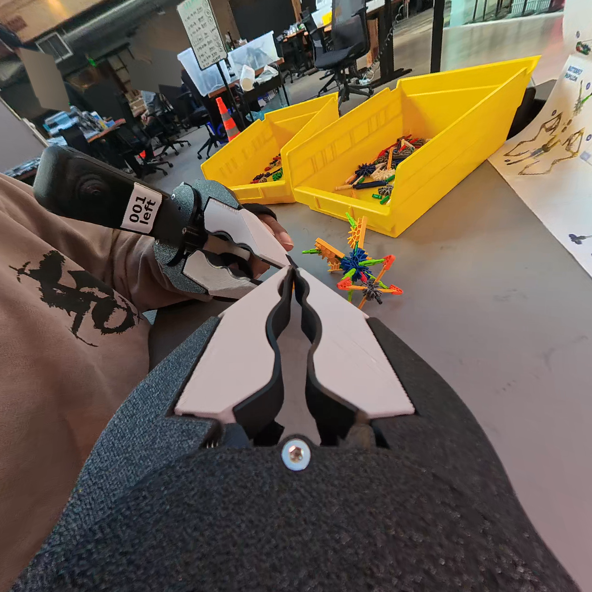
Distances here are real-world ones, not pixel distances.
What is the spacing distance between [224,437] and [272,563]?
0.082 ft

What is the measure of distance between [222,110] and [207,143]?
170.4 cm

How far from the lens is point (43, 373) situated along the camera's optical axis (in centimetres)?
22.3

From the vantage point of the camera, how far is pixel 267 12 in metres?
4.930

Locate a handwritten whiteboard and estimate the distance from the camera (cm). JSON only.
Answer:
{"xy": [202, 32], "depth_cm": 164.7}

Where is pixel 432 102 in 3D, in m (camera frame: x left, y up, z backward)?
(-0.239, 0.339, -0.435)

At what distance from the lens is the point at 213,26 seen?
160.8 cm

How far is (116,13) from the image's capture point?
484.8 centimetres

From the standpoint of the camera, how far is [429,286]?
271 mm

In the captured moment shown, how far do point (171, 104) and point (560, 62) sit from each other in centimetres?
419.0

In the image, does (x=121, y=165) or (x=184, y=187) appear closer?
(x=184, y=187)

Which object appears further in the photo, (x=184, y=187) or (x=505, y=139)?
(x=505, y=139)

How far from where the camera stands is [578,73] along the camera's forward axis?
0.302m

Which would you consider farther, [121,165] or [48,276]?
[121,165]

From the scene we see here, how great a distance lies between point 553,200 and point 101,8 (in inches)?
320.61

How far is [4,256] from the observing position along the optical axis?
25.5cm

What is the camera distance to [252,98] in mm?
2145

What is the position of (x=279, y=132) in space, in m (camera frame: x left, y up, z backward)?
(0.045, 0.444, -0.675)
